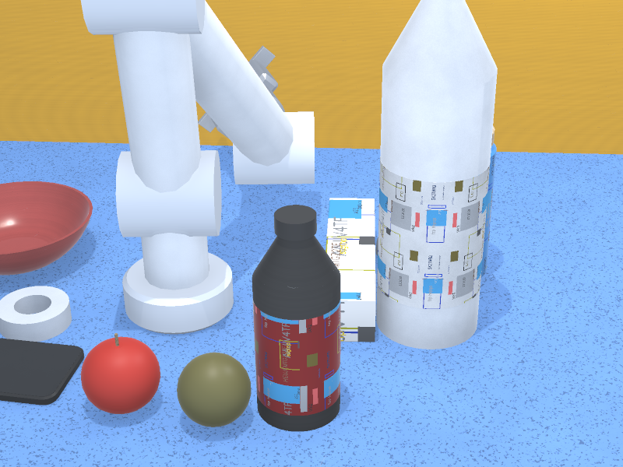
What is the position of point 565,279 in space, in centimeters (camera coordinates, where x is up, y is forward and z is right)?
(-4.3, 96.8, 23.8)

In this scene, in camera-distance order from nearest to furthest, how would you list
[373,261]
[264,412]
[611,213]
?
[264,412] < [373,261] < [611,213]

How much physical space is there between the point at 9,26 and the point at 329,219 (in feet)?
2.03

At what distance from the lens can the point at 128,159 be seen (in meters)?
0.85

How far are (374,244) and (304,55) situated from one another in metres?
0.48

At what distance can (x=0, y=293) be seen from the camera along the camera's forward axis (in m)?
0.95

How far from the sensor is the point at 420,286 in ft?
2.76

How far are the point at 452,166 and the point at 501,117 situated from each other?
1.996 feet

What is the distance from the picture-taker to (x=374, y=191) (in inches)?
44.87

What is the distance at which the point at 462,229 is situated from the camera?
822mm

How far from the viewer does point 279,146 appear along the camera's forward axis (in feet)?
3.26

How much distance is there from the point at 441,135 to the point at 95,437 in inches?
13.51

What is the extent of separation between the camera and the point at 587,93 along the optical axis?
1.35 m

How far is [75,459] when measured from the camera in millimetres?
751

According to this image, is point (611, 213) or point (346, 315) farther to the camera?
point (611, 213)

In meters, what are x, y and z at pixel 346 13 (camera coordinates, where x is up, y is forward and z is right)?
(0.281, 1.323, 0.045)

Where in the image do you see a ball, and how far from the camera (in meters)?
(213,389), 0.750 meters

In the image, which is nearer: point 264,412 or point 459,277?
point 264,412
